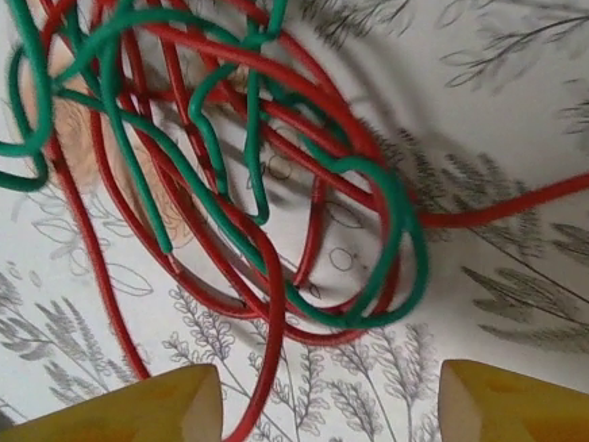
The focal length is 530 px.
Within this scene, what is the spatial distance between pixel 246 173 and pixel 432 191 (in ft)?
0.16

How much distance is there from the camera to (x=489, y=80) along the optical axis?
0.356 feet

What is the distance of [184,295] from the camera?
0.511 ft

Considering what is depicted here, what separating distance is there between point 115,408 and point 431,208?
0.08 metres

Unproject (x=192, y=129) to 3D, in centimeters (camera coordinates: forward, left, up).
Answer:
(13.9, 2.7, 2.4)

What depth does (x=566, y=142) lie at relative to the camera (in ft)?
0.34

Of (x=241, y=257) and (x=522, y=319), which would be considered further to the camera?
(x=241, y=257)

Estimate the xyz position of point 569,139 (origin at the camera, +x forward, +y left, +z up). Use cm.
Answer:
(10.4, -5.7, 1.7)

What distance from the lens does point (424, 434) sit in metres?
0.13

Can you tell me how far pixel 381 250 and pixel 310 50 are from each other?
0.05 meters

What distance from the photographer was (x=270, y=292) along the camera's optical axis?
0.12m

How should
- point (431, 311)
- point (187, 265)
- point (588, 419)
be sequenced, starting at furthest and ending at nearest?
point (187, 265) > point (431, 311) > point (588, 419)

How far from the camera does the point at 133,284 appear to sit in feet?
0.54

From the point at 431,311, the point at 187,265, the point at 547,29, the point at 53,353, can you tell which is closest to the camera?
the point at 547,29

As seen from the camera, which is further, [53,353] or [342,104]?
[53,353]

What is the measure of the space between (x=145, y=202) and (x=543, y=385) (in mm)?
106

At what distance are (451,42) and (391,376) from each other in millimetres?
81

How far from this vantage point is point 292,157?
0.13 m

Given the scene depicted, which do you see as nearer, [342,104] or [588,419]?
[588,419]

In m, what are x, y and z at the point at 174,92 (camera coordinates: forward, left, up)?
(0.137, 0.031, 0.033)

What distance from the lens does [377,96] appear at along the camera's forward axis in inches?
4.72

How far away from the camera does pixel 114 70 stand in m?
0.13

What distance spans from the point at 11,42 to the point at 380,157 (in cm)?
12.8
